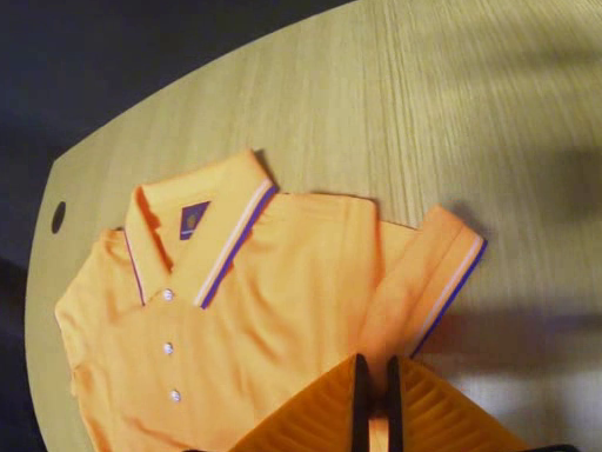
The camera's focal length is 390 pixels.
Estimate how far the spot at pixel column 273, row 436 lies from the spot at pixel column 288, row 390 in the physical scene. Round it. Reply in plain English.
Approximately 4 inches.
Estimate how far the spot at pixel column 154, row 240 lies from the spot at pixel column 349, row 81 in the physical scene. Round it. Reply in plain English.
Approximately 8 inches.
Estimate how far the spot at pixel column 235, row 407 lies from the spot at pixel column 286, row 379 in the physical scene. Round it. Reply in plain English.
Approximately 2 inches.
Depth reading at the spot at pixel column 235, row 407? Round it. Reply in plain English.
That's 8 inches.
